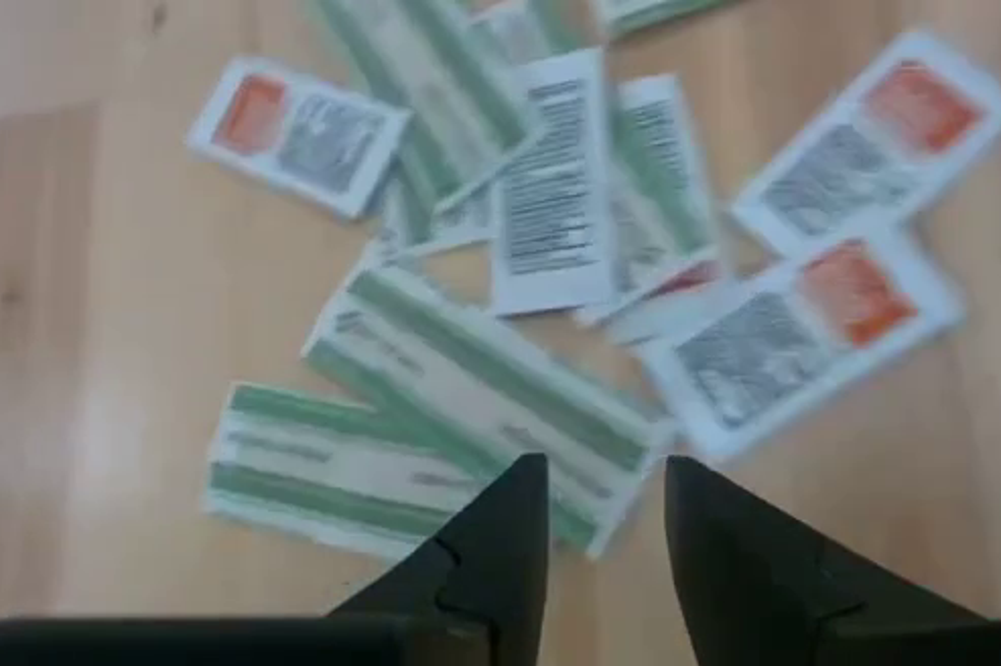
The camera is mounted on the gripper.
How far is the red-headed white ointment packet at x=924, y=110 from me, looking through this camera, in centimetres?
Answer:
Approximately 14.9 cm.
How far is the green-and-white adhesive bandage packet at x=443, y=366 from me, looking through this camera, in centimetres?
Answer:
Approximately 16.0 cm.
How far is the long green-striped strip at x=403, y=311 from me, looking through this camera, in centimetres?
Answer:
Approximately 16.4 cm.
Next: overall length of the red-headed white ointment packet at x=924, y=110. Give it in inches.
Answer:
I'd put the red-headed white ointment packet at x=924, y=110 at 2.4 in.
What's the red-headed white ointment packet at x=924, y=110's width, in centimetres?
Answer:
3.1 cm wide.
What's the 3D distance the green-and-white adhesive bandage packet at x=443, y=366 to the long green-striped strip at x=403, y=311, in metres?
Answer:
Close to 0.018 m.
